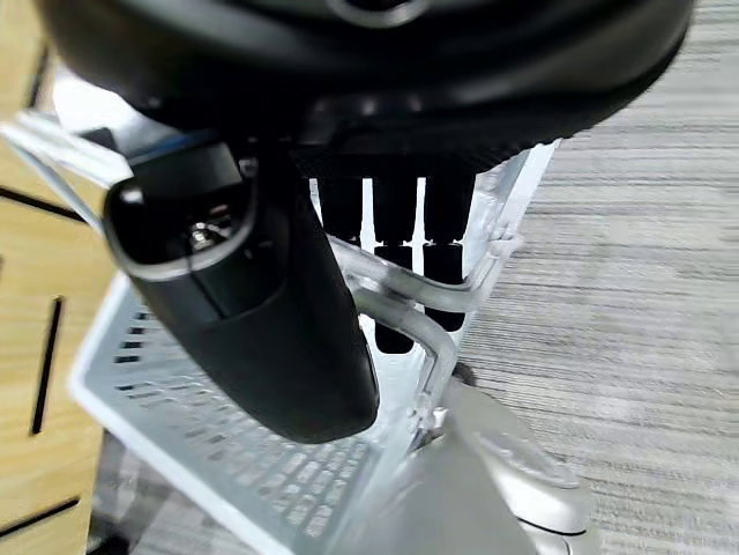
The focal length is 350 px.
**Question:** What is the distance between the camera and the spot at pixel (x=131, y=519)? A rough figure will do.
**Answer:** ~664 mm.

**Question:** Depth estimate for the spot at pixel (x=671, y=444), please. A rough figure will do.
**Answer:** ~473 mm.

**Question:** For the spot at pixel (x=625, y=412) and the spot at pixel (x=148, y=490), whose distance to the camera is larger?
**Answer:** The spot at pixel (x=148, y=490).

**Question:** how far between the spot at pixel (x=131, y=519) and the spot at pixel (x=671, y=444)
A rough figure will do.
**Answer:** ~920 mm.

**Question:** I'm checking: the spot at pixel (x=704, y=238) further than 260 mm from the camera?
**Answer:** Yes.

